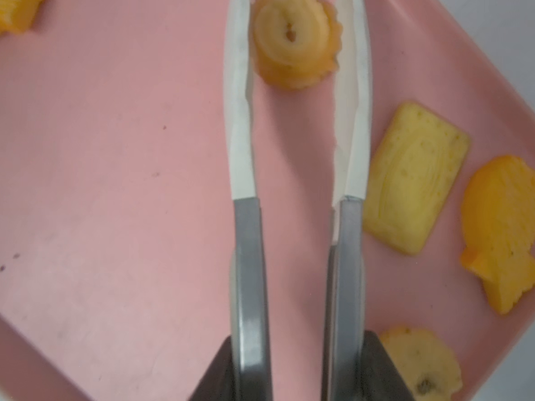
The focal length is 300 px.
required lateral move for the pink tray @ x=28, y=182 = left
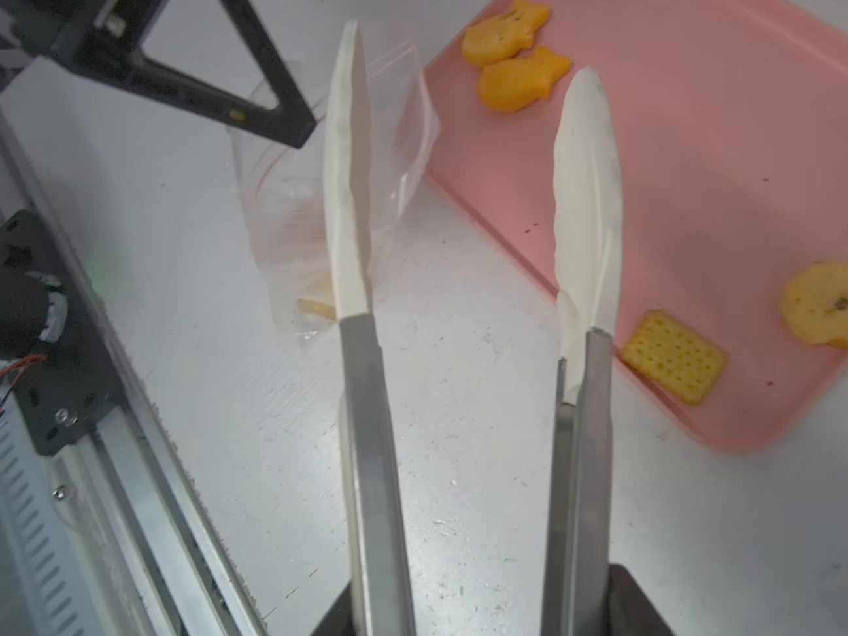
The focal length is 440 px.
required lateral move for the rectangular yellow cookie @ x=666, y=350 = right
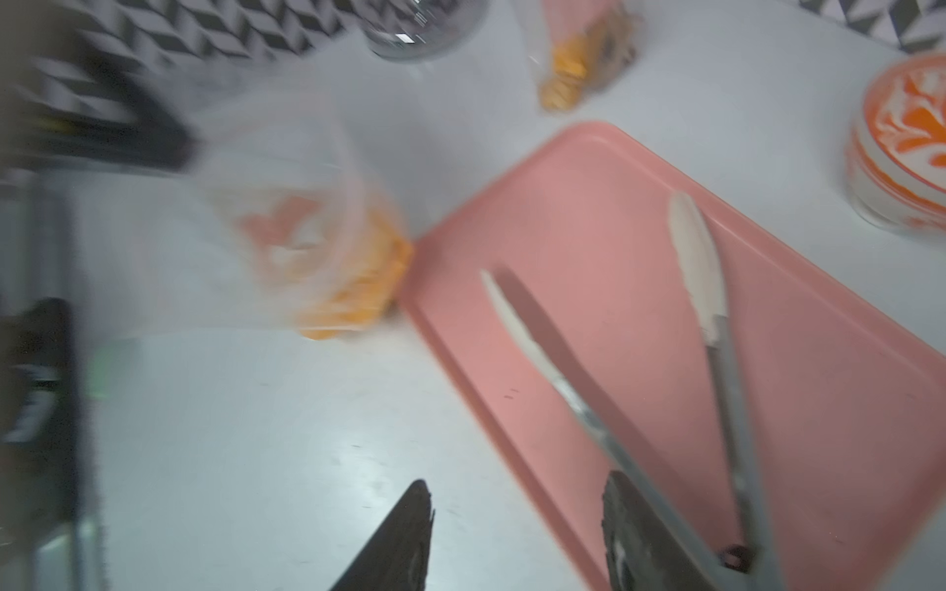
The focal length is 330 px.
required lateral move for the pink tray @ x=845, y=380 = right
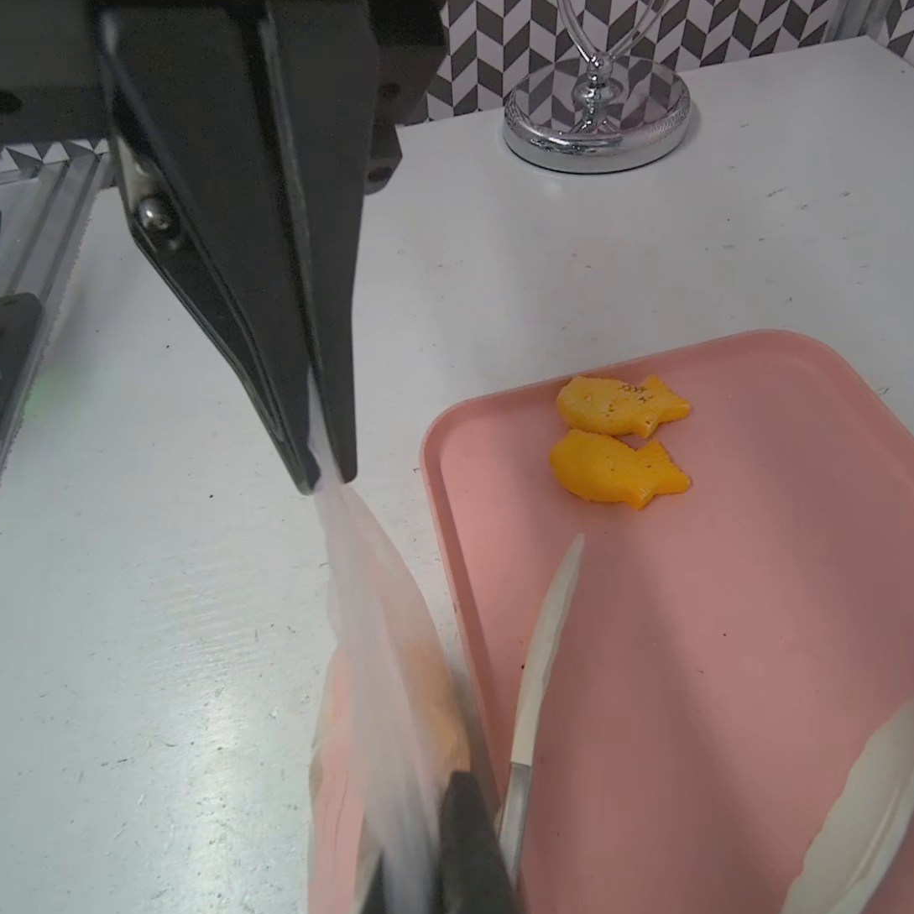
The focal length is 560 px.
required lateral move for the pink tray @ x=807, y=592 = right
